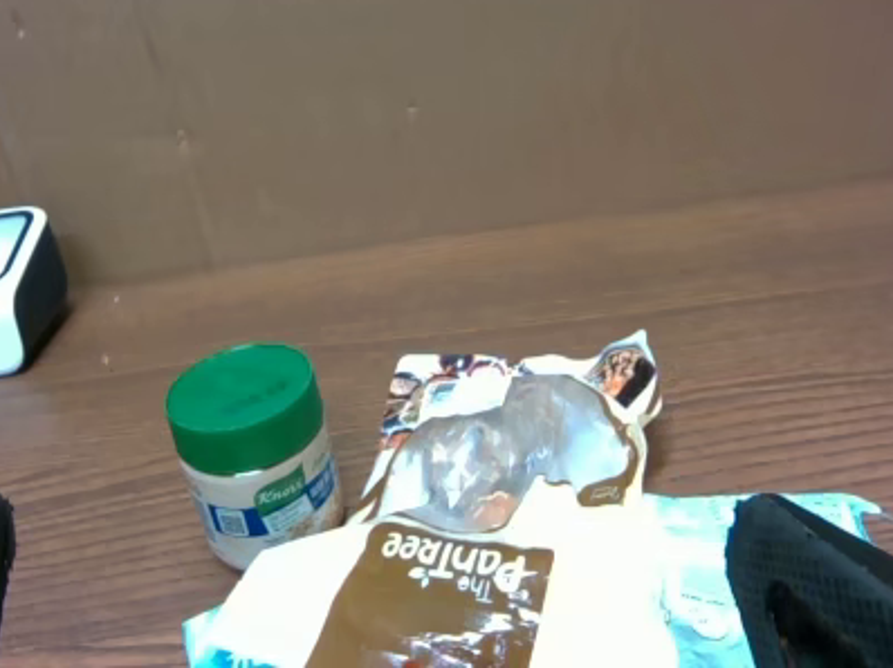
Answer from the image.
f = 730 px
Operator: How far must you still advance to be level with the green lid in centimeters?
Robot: Around 17.9 centimetres
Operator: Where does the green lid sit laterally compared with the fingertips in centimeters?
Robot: 6.0 centimetres left
